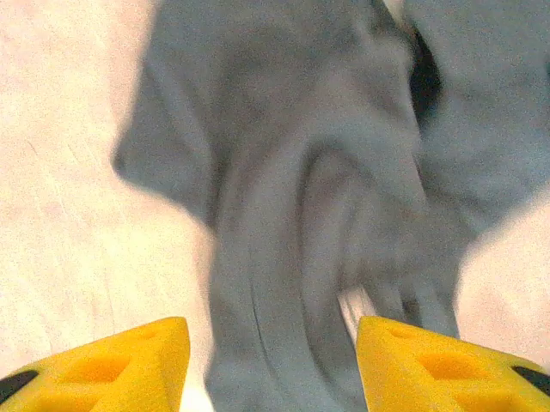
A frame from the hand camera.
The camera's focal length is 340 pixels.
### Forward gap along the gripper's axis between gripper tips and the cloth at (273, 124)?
15 centimetres.

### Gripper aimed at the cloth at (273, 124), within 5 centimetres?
Yes.

